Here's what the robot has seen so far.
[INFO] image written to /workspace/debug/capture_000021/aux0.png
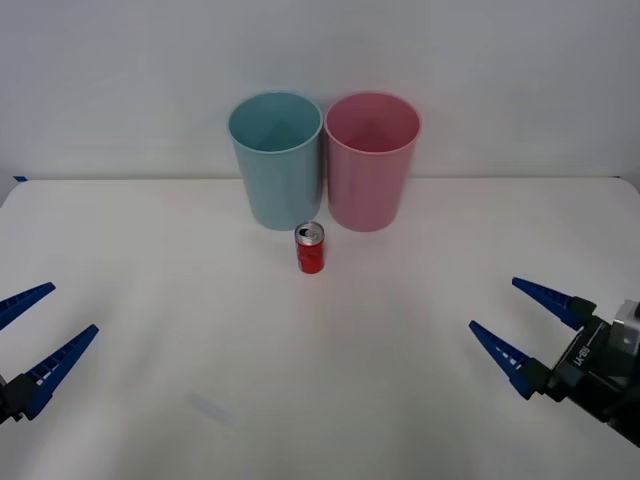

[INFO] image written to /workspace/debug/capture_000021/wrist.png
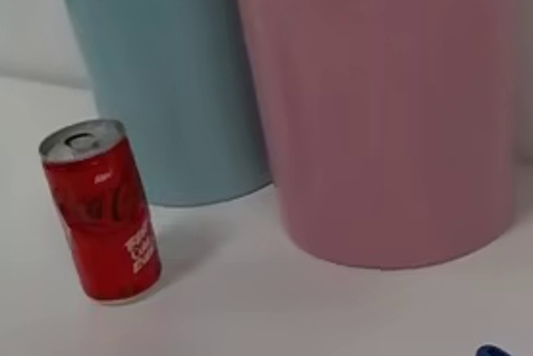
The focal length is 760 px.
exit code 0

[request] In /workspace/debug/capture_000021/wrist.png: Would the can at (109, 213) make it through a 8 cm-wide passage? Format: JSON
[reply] {"estimate": true}
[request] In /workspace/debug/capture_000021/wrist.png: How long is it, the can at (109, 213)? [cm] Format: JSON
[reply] {"estimate_cm": 11.0}
